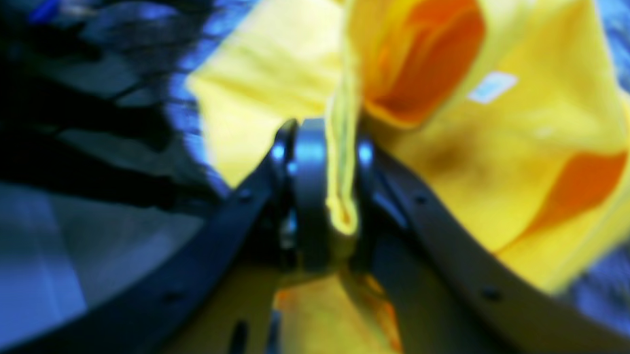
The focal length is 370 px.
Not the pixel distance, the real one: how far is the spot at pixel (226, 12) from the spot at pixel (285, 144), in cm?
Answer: 25.1 centimeters.
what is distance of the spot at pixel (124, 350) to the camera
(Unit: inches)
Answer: 1.9 inches.
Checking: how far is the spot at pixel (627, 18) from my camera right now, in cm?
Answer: 19.3 centimeters.
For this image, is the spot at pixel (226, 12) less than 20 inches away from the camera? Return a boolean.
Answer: True
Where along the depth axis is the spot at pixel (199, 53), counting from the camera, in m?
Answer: 0.313 meters.
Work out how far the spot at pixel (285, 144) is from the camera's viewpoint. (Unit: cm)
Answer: 10.2 centimeters.
